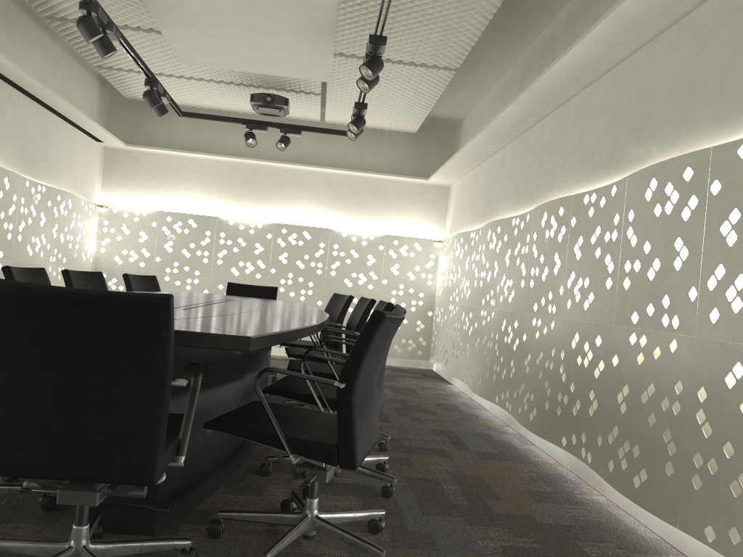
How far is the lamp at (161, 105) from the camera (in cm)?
460.1
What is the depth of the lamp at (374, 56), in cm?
327.3
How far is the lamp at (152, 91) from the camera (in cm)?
437.9
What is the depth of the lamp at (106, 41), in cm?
339.9
